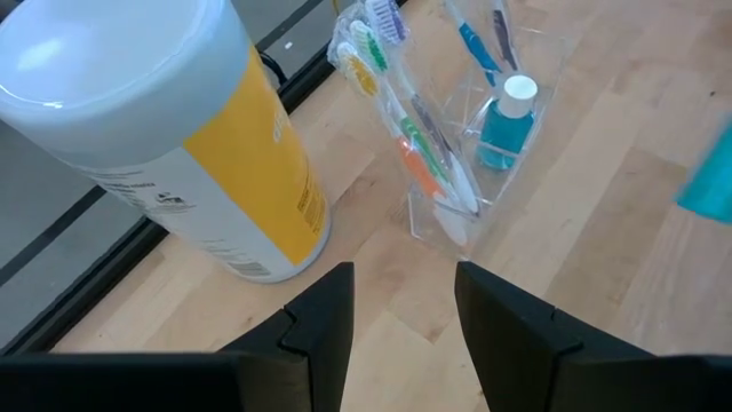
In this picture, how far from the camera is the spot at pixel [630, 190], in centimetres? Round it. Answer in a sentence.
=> The spot at pixel [630, 190] is at a depth of 31 cm.
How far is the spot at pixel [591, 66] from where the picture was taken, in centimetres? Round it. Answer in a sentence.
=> The distance between the lens and the spot at pixel [591, 66] is 37 cm.
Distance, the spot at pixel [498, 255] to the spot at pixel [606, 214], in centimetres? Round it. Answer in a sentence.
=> The straight-line distance between the spot at pixel [498, 255] and the spot at pixel [606, 214] is 10 cm.
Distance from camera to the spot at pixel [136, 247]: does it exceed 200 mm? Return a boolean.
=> true
